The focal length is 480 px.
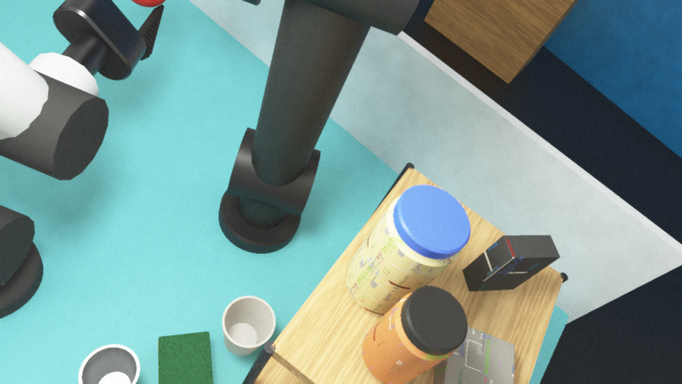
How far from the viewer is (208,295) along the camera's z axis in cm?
74.9

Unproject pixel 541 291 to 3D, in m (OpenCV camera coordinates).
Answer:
(0.247, 0.122, 0.593)

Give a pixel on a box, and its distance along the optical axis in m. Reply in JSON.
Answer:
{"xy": [510, 262], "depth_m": 0.501}

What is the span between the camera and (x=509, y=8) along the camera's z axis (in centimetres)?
225.6

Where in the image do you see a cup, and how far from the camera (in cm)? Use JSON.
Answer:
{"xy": [247, 324], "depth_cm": 73.8}

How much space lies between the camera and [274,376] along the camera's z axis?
56.8 centimetres

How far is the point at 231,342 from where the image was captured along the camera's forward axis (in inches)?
25.68

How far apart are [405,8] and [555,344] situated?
0.768 m

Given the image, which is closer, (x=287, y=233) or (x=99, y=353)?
(x=99, y=353)

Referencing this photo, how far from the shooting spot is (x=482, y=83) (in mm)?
2398

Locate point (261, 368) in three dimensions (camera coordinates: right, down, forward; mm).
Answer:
(-81, 180, 492)

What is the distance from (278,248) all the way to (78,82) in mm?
400

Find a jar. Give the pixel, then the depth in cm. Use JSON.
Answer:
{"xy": [407, 248], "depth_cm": 41.0}

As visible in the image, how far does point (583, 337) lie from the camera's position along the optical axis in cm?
170.7

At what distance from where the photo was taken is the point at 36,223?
2.396 ft

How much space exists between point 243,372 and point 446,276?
0.341 metres

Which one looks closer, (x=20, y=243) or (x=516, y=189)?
(x=20, y=243)

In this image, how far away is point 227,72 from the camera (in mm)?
1032

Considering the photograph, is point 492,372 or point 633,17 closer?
point 492,372

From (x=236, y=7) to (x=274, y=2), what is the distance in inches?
4.70
